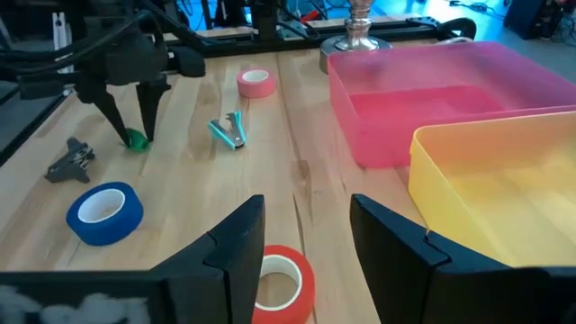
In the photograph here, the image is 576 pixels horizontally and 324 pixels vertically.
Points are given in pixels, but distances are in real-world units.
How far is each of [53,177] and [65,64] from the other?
0.148 m

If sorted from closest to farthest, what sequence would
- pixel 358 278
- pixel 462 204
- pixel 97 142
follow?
pixel 462 204 → pixel 358 278 → pixel 97 142

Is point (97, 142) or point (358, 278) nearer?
point (358, 278)

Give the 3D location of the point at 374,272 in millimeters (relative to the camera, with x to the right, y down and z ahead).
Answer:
(28, 35, 93)

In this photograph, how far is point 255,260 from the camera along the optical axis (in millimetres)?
85

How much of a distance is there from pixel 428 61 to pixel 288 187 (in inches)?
12.16

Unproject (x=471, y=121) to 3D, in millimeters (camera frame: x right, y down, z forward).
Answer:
(185, -41, 290)

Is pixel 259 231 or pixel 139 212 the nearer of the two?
pixel 259 231

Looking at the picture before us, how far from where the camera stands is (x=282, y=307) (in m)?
0.201

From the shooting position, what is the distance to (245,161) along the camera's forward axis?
0.355 m

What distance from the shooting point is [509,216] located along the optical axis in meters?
0.274

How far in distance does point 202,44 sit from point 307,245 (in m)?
0.501

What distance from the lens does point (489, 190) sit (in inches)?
11.81

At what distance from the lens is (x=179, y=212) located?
299mm

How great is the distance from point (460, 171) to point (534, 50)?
3.039 meters

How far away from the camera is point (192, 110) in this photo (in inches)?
17.83

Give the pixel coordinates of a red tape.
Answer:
(281, 279)

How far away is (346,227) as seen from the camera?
276mm
